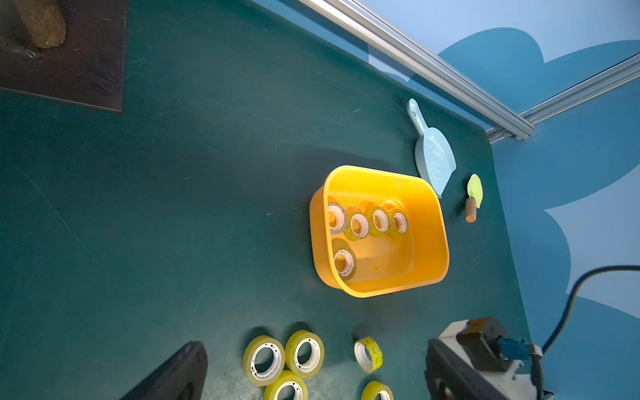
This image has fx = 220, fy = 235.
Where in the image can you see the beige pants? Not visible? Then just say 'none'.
none
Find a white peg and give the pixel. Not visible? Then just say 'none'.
none
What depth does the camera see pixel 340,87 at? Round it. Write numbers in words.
sixteen inches
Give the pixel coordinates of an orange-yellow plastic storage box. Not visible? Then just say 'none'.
426,221
